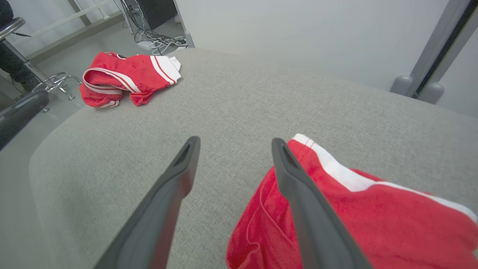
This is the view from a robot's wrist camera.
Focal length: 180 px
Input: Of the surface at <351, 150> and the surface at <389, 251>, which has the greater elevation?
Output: the surface at <389, 251>
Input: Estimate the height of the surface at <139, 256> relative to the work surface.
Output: 13.8 cm
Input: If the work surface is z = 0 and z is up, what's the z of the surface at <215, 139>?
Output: 0.0 cm
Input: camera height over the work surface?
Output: 19.2 cm
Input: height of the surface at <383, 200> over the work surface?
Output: 6.0 cm
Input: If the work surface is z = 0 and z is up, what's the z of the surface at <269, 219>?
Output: 5.0 cm
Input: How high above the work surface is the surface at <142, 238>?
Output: 13.7 cm
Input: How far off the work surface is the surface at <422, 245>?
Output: 4.8 cm
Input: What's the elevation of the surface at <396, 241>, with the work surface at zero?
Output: 4.9 cm
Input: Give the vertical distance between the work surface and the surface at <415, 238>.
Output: 5.0 cm
